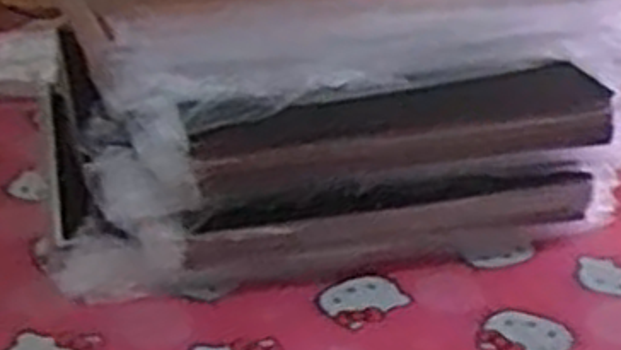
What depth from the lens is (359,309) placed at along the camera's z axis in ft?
3.438

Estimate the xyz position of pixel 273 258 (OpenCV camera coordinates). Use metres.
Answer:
(-0.031, 0.073, 1.026)

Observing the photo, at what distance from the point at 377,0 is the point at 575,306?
1.092 feet

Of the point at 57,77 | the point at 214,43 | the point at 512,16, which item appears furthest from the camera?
the point at 57,77

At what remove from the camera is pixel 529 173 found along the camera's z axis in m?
1.050

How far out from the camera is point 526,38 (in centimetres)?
108.2

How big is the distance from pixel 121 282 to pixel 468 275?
310mm

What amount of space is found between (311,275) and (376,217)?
0.080m

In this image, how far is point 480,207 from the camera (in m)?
1.052

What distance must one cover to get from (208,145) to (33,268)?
0.766 feet

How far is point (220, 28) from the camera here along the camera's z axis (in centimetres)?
99.3

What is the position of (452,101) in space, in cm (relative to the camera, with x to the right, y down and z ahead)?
(12.8, -6.6, 104.9)

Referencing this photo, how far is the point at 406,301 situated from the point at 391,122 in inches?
6.53

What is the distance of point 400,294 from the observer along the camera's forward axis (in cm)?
105.8

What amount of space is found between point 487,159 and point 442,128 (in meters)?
0.048

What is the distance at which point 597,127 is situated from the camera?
3.437 feet

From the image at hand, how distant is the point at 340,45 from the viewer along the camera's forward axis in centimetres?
101.8

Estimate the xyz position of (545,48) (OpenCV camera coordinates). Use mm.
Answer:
(219, -118, 1086)

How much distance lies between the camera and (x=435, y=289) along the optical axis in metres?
1.060

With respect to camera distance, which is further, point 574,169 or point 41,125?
point 41,125

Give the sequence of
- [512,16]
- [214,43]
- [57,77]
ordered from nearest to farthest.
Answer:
1. [214,43]
2. [512,16]
3. [57,77]

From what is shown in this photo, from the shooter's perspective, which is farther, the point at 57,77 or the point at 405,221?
the point at 57,77
